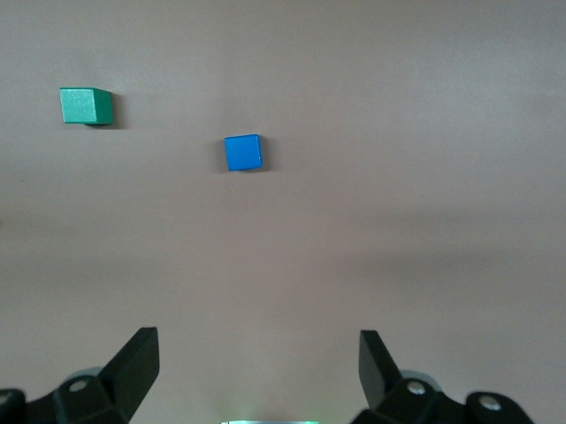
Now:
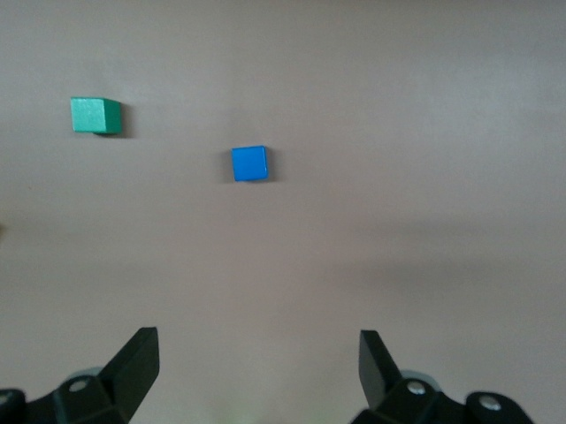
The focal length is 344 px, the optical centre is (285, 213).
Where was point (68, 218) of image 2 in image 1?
[62, 211]
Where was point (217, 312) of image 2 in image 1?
[214, 302]
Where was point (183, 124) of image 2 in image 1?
[175, 114]
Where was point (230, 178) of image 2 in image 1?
[224, 168]
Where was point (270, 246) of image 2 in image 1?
[265, 236]
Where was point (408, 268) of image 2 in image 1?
[405, 257]
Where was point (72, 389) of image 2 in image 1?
on the gripper
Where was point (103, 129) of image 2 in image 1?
[94, 120]
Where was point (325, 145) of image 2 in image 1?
[319, 133]
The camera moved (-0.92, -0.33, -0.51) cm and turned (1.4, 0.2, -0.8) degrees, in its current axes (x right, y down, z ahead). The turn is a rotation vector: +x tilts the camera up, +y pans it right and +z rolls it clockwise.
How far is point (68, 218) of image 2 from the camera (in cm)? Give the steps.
Match in image 1: (62, 211)
Lens distortion: small
With the camera's turn undone = (62, 211) rotated by (-1.4, -0.2, 0.8) degrees = (60, 216)
Parallax in x = 60 - 68 = -8 px, too small to triangulate
Depth by eye ≈ 57.2 cm
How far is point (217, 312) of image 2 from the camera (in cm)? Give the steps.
Match in image 1: (214, 302)
Lens distortion: small
With the camera's turn undone = (214, 302) rotated by (-1.4, -0.2, 0.8) degrees = (211, 310)
Parallax in x = 211 - 217 = -6 px, too small to triangulate
Depth by eye ≈ 60.8 cm
